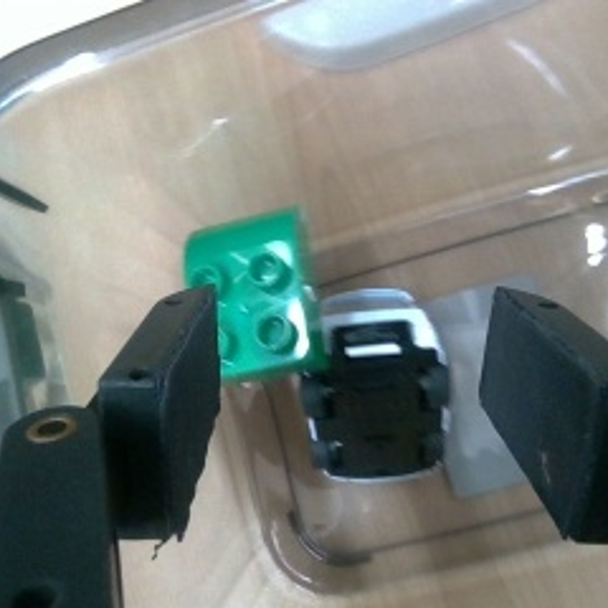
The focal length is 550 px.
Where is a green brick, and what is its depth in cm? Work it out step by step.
Position in the image: (259, 290)
Edge pixels: (237, 221), (267, 375)
Size in pixels = √((267 - 237)² + (375 - 221)²) = 157 px
Real size ≈ 4.3 cm
Distance = focal length × real size / size in pixels = 550 × 4.3 / 157 = 15.1 cm
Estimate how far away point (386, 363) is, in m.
0.16
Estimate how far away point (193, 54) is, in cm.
23.3
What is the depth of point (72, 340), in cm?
22.1
